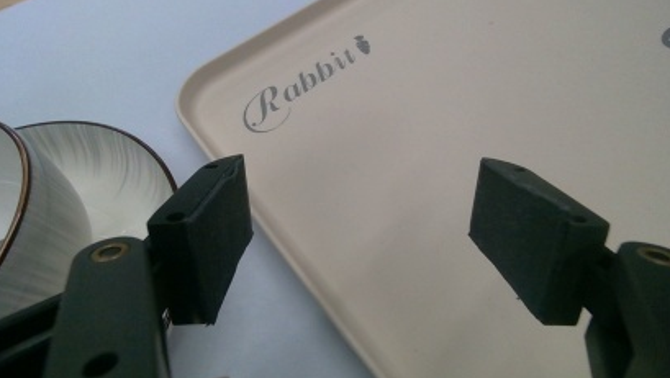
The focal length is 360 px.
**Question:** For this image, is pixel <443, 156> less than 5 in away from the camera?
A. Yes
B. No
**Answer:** B

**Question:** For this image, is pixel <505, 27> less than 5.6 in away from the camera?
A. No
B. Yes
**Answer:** A

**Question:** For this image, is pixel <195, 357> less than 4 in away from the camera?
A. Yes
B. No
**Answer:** B

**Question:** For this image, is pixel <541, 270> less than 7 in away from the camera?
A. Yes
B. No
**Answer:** A

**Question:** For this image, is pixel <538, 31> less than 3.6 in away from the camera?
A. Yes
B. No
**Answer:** B

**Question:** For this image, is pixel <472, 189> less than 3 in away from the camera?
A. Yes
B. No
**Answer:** B

